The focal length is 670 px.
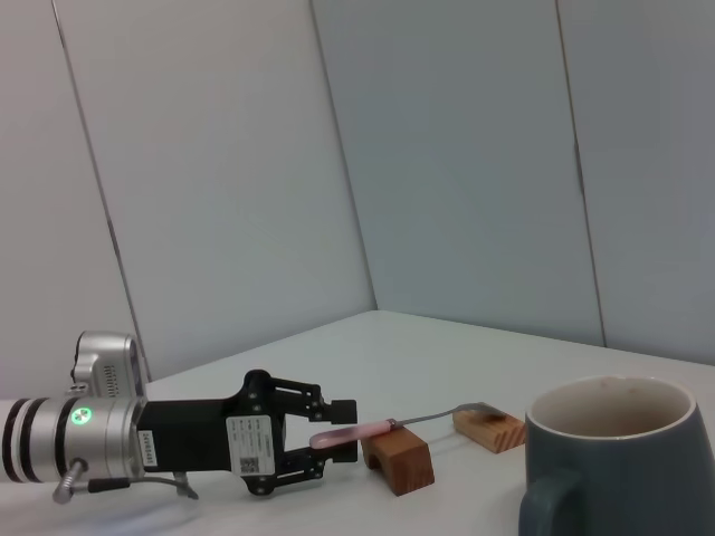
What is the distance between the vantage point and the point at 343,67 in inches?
36.16

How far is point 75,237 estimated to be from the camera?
830mm

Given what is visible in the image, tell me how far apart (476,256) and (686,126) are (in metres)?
0.298

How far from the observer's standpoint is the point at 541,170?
2.227 feet

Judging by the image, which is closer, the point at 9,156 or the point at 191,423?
the point at 191,423

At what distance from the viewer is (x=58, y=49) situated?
2.656 feet

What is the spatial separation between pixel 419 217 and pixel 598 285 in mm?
271

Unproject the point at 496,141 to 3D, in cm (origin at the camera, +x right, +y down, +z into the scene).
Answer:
(13.9, -13.6, 71.9)

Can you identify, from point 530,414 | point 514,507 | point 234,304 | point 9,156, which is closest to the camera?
point 530,414

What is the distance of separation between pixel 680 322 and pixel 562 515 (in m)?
0.359

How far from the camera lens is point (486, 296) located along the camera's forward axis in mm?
801

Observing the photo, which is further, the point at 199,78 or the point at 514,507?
the point at 199,78

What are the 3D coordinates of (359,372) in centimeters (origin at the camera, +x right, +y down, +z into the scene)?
(-0.7, 11.3, 73.7)

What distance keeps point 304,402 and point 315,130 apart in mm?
574

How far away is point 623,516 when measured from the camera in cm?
29.7

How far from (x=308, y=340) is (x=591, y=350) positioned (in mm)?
391

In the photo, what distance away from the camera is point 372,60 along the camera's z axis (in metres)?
0.861

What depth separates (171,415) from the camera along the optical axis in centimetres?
45.6

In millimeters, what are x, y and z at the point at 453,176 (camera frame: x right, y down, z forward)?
(103, -108, 792)

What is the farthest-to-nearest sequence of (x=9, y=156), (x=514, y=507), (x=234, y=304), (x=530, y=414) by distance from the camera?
1. (x=234, y=304)
2. (x=9, y=156)
3. (x=514, y=507)
4. (x=530, y=414)

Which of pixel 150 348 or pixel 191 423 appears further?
pixel 150 348

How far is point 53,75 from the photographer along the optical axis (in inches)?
31.83

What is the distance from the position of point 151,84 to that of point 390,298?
430 mm
